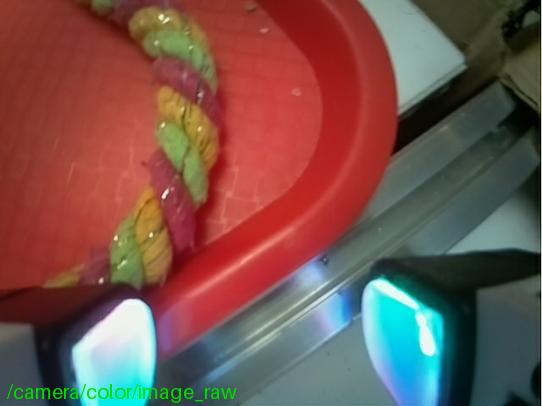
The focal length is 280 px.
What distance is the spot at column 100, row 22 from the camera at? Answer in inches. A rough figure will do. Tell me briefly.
Maybe 5 in.
